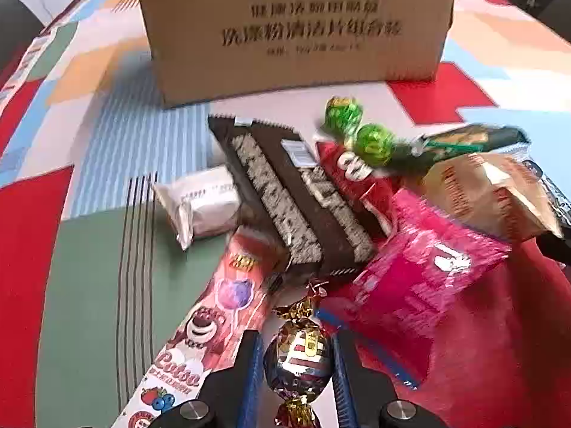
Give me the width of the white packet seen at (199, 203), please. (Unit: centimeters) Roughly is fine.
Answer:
4 centimeters
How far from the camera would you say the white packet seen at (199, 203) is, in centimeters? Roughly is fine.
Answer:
17 centimeters
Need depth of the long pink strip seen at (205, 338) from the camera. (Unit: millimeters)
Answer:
149 millimeters
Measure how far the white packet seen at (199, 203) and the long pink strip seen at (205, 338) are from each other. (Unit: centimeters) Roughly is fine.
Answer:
6 centimeters
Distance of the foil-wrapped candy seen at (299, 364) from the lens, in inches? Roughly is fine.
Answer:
4 inches
